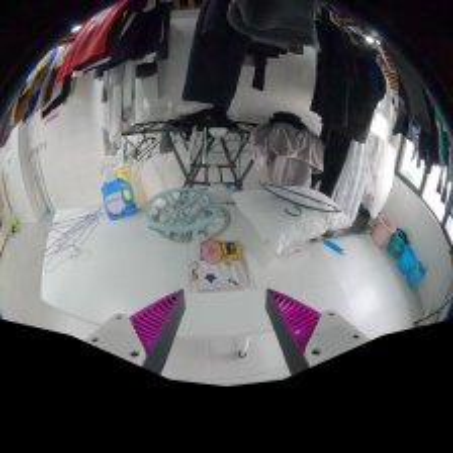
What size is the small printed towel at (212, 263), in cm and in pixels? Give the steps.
Real span ≈ 16.5 cm
Opposite edges: (193, 263), (243, 263)
Span in pixels = 243 − 193 = 50 px
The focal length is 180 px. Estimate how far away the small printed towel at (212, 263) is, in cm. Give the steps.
Distance from the camera = focal length × real span / span in pixels = 180 × 16.5 / 50 = 59.4 cm
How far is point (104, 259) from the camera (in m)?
0.52
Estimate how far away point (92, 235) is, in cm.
60.7
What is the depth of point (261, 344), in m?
1.01
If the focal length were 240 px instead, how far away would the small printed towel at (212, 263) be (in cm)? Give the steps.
Distance from the camera = focal length × real span / span in pixels = 240 × 16.5 / 50 = 79.2 cm
